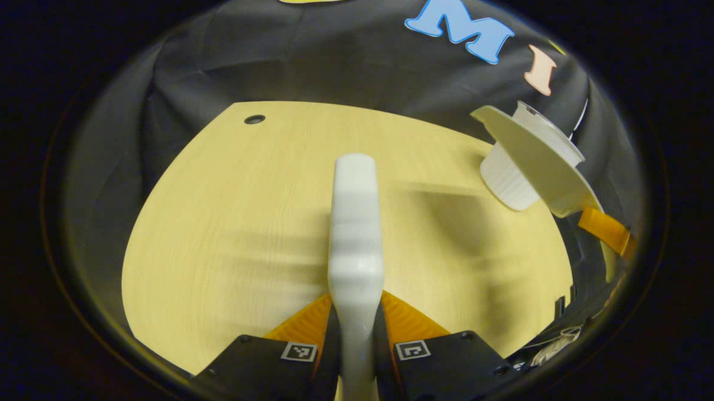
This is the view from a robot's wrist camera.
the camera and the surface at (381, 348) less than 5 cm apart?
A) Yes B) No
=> B
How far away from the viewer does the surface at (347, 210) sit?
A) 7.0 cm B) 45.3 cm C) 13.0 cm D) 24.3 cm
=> C
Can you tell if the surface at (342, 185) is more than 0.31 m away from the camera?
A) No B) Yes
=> A
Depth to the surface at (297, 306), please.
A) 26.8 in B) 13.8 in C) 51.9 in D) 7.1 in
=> D
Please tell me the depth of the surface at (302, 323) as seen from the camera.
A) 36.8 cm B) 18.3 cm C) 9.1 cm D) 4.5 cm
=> C
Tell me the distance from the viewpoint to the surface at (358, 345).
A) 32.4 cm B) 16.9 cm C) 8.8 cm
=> C
